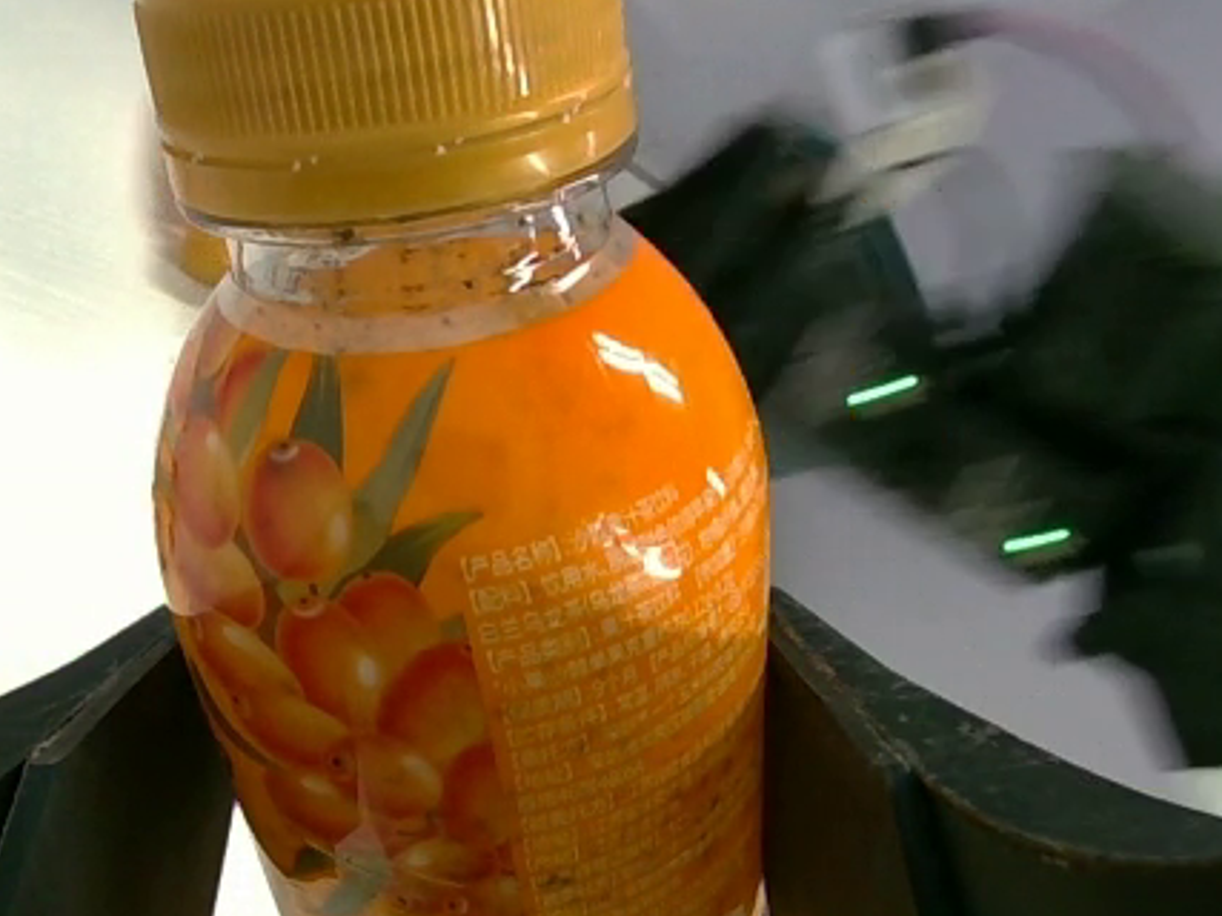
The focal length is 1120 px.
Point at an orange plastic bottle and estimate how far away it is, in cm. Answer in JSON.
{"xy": [462, 459], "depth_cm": 9.1}
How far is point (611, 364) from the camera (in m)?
0.10
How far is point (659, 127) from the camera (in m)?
1.03
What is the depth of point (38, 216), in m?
0.55
